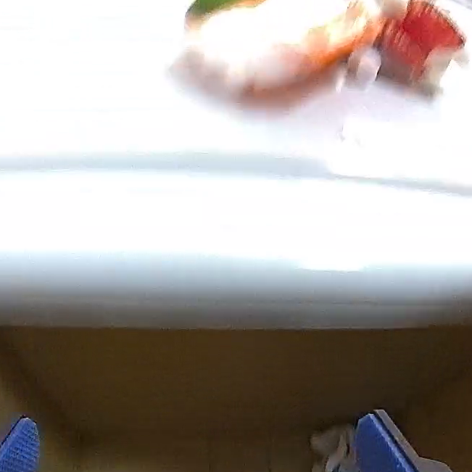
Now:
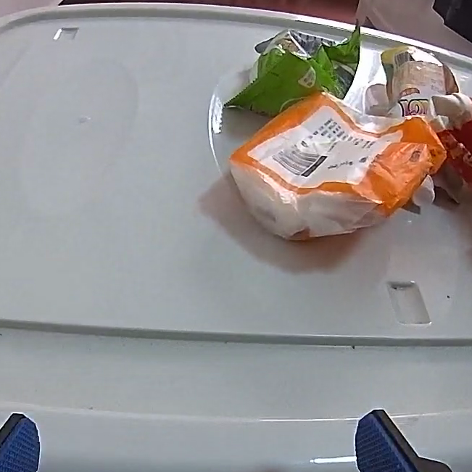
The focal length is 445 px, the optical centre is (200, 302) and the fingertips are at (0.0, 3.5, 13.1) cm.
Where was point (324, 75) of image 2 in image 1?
out of view
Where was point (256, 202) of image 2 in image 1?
[212, 62]
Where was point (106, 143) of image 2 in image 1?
[80, 35]
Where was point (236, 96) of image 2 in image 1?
out of view
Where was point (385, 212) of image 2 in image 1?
[318, 65]
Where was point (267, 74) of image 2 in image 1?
out of view
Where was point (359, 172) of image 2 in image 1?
[297, 38]
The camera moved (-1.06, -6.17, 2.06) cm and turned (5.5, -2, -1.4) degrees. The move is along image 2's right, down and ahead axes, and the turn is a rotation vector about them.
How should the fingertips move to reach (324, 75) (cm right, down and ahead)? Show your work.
Same point in image 1: out of view, so can't triangulate
Depth ~ 26.2 cm
Right of the camera ~ 8.3 cm
Down from the camera ~ -15.2 cm
Offset = (right, down, depth) - fingertips = (8.3, -15.2, 26.2) - (0.0, 3.5, 13.1) = (8.3, -18.7, 13.1) cm
If I closed now, would that point be between the fingertips? no
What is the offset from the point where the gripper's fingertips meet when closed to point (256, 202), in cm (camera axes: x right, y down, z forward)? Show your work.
Same point in image 1: (212, 62)
Lens distortion: too large to triangulate
Depth ~ 20.6 cm
Right of the camera = (x - centre x) * depth / focal length = (256 - 200) * 20.6 / 445 = 2.6 cm
Down from the camera = (y - centre y) * depth / focal length = (202 - 302) * 20.6 / 445 = -4.6 cm
Offset = (right, down, depth) - fingertips = (2.6, -4.6, 20.6) - (0.0, 3.5, 13.1) = (2.6, -8.1, 7.5) cm
If I closed now, would that point be between the fingertips? no
